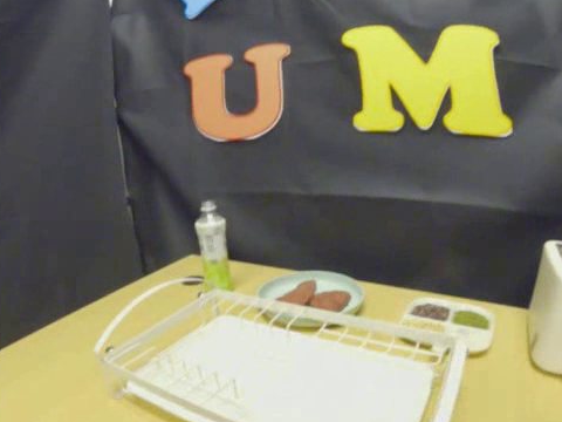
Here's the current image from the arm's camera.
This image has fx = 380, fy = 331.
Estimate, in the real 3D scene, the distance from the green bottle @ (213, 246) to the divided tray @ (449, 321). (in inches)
18.0
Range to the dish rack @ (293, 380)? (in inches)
16.6
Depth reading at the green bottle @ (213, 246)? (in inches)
28.0
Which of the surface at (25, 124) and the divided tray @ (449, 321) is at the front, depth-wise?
divided tray @ (449, 321)
